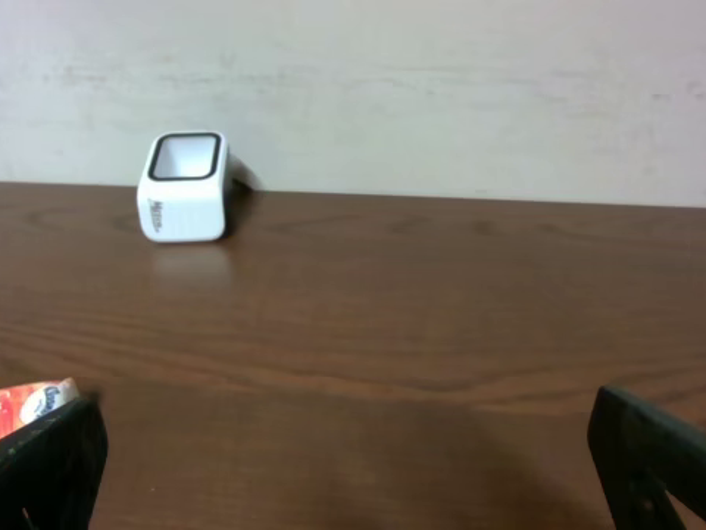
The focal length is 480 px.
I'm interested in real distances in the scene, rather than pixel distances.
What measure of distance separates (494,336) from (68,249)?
43.1 cm

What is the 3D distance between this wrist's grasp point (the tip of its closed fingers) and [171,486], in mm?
213

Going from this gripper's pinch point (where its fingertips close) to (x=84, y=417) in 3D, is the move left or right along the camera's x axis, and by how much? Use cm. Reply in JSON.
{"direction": "left", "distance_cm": 4.8}

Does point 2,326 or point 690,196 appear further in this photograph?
point 690,196

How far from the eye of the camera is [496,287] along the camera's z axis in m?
0.429

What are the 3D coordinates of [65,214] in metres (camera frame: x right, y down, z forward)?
(-0.348, -0.061, 0.565)

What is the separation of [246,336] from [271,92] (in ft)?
1.043

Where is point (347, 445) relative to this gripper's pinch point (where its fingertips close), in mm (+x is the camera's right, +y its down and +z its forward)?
(-1, 74, 192)

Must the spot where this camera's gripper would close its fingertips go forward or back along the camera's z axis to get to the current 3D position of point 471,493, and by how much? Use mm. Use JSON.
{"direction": "forward", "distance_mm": 165}

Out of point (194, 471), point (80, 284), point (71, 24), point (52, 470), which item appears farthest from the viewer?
point (71, 24)

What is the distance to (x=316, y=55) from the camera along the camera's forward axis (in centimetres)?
53.2

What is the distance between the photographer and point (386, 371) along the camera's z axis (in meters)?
0.339

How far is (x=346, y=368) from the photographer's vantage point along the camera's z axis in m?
0.342

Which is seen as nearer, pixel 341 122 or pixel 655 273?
pixel 655 273

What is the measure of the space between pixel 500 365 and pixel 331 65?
376 mm

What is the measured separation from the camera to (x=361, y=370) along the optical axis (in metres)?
0.341

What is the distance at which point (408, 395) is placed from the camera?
1.050 ft

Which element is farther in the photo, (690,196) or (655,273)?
(690,196)

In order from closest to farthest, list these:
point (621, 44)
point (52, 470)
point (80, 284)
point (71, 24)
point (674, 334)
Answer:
point (52, 470), point (674, 334), point (80, 284), point (621, 44), point (71, 24)

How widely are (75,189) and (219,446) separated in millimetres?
502

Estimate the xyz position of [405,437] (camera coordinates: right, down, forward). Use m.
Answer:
(0.031, 0.105, 0.291)

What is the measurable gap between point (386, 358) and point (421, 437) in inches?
2.86

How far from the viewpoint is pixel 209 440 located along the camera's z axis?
0.945 feet

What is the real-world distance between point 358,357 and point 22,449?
0.290 metres

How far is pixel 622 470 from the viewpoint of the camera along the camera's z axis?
0.086 m

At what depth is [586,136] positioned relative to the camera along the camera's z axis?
0.542 metres

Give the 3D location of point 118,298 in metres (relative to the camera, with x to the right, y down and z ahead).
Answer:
(-0.208, 0.029, 0.417)
